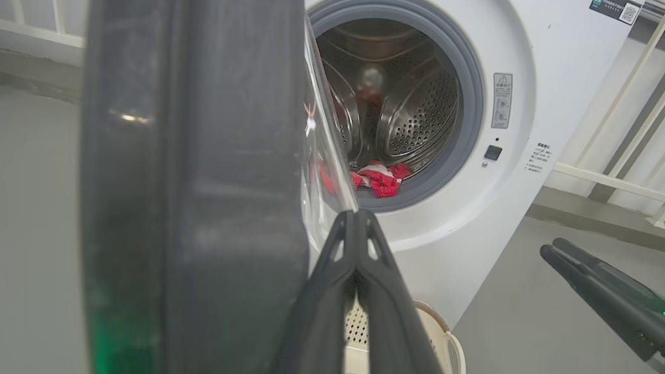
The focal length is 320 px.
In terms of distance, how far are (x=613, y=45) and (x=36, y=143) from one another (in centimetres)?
157.1

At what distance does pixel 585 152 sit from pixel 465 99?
134.2 cm

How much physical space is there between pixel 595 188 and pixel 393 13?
1603 mm

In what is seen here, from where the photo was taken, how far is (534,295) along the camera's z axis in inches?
35.90

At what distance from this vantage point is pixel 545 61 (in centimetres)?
39.7

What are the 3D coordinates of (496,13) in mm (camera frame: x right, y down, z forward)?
(214, -227, 392)

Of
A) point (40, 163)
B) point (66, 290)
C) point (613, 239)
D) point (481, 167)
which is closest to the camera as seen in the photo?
point (481, 167)

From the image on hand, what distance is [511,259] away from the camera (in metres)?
1.05

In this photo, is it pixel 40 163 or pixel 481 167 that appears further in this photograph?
pixel 40 163

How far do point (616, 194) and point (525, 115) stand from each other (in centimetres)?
144.1

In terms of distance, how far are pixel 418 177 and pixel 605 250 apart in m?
1.23

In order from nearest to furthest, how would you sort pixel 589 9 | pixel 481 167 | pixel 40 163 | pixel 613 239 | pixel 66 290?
pixel 589 9
pixel 481 167
pixel 66 290
pixel 40 163
pixel 613 239

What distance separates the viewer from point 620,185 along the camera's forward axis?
129.1cm

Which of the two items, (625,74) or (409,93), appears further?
(625,74)

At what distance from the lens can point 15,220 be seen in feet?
2.60

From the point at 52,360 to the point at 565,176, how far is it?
1.91 metres

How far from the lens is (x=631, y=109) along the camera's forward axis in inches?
49.51

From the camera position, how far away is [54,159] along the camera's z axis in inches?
41.22

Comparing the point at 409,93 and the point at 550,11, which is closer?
the point at 550,11

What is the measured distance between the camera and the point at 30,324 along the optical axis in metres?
0.58

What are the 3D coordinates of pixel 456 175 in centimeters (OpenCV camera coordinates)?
(20.8, -1.9, 51.0)

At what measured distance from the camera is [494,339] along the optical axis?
29.35 inches

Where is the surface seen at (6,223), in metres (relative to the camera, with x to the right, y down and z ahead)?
(-0.795, 0.090, 0.780)
